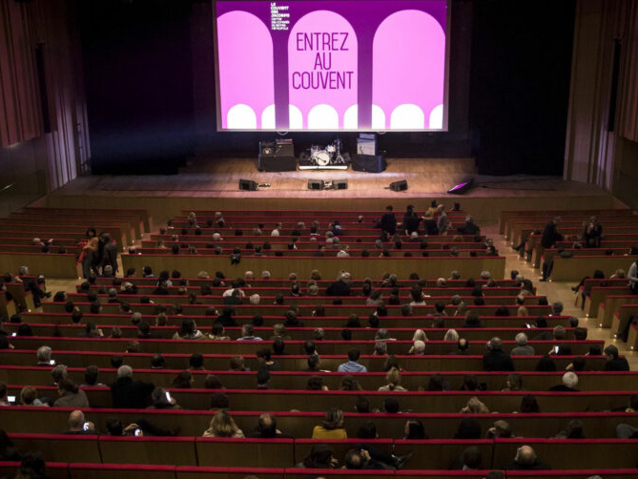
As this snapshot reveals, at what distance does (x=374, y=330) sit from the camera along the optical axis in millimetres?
9041

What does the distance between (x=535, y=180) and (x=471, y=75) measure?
3.39 metres

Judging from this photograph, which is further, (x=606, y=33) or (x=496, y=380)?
(x=606, y=33)

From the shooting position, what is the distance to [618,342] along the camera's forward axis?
10658 millimetres

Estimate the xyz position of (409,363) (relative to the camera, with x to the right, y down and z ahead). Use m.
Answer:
(0.98, 1.33, 8.05)

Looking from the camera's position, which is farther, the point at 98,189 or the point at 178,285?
the point at 98,189

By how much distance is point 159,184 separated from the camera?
20614 mm

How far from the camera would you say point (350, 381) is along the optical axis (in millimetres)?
7158

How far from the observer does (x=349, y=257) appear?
13.1 metres

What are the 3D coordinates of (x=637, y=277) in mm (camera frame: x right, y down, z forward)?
(4833, 572, 11306)

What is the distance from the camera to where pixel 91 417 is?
267 inches

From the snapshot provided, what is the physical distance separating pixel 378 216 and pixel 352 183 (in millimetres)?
3118

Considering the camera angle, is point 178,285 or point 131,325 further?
point 178,285

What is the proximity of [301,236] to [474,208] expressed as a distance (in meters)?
5.78

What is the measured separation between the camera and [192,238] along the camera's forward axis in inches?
586

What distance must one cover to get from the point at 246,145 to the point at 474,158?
707 cm

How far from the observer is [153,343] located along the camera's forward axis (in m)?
8.76

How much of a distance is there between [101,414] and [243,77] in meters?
15.2

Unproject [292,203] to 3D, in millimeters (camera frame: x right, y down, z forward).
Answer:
(-677, -906, 19023)

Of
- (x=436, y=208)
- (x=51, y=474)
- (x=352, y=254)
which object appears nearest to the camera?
(x=51, y=474)

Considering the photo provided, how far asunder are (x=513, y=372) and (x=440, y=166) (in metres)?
14.8

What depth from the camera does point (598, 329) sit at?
11269mm

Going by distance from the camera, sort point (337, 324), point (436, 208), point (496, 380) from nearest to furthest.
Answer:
1. point (496, 380)
2. point (337, 324)
3. point (436, 208)
